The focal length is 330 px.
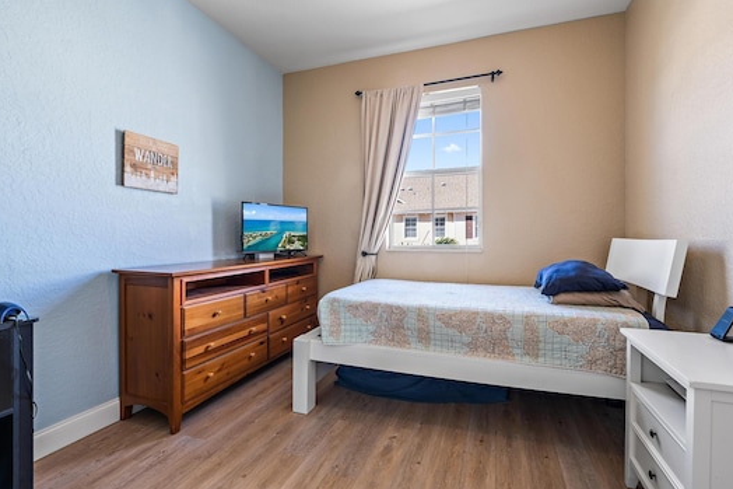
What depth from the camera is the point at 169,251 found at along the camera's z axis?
8.15 feet

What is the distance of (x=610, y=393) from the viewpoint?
1578 millimetres

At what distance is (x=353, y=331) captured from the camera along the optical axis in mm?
2082

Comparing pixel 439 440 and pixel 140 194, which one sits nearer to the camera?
pixel 439 440

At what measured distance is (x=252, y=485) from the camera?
59.8 inches

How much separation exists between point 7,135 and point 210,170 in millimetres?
1224

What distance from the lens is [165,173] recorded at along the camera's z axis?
2.42m

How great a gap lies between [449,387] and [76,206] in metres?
2.47

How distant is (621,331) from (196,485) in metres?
2.06

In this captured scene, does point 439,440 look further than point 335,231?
No

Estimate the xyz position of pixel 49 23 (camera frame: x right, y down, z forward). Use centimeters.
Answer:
(-163, -115, 182)

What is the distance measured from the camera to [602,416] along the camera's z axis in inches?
75.5

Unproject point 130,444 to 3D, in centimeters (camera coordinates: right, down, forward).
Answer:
(-125, 107, 187)

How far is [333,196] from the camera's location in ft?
11.6

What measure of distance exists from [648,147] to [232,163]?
10.9ft

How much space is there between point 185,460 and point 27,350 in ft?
2.79

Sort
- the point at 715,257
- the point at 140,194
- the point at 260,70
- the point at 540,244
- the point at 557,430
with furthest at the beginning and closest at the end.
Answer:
1. the point at 260,70
2. the point at 540,244
3. the point at 140,194
4. the point at 557,430
5. the point at 715,257

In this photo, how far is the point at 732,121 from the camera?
135cm

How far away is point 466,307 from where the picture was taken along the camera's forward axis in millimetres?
1892

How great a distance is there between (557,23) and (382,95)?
163 cm

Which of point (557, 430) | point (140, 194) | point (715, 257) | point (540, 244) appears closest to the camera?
point (715, 257)

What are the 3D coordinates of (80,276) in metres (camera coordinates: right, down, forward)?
(-1.58, 0.18, 1.95)

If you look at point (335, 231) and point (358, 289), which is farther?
point (335, 231)
